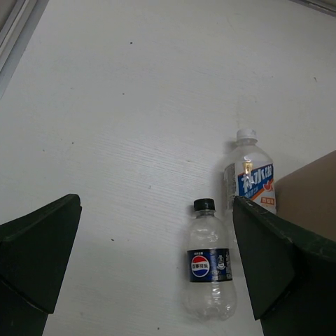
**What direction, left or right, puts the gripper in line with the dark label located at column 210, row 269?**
right

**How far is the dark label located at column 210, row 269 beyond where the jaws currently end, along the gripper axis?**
1.6 in

